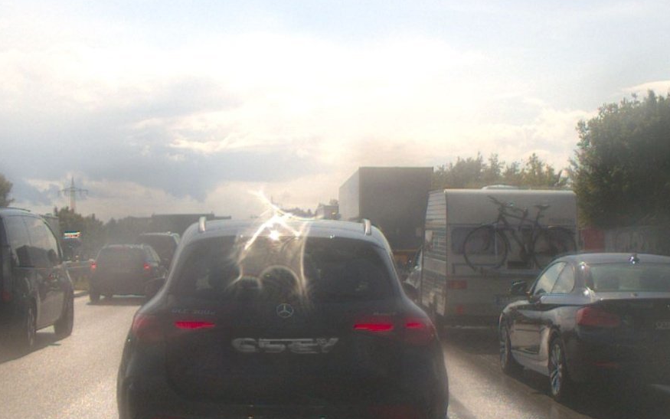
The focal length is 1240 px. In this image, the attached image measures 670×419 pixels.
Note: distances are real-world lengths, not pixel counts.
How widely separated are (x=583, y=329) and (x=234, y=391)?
6.08 metres

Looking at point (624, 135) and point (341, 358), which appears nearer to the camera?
point (341, 358)

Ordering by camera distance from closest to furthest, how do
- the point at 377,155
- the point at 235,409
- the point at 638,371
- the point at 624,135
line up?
the point at 235,409, the point at 638,371, the point at 377,155, the point at 624,135

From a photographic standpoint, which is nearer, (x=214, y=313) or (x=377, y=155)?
(x=214, y=313)

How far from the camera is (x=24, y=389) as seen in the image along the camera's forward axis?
12741 millimetres

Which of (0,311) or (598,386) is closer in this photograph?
(598,386)

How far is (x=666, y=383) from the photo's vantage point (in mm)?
11698

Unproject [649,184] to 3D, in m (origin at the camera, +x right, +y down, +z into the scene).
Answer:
(14.70, -1.07, 58.07)

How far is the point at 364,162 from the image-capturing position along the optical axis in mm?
42047

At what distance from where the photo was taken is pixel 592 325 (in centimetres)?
1167

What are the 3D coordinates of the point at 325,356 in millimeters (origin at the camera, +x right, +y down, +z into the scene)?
(-49, 722, 6351)

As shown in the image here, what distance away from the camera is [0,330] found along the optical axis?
637 inches

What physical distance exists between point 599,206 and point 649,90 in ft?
20.2

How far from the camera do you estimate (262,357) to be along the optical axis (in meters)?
6.31

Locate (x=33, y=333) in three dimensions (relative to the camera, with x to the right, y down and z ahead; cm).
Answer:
(-422, 165, 1716)

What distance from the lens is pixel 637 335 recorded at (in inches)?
455

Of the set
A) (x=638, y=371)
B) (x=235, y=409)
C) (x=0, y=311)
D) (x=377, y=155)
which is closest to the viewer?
(x=235, y=409)

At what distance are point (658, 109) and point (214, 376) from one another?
180 feet

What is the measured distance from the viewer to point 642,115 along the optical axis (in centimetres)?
6315

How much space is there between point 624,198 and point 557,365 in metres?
48.8

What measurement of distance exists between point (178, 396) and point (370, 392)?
984 mm

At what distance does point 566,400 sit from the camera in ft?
39.3

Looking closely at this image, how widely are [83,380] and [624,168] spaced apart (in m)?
50.7
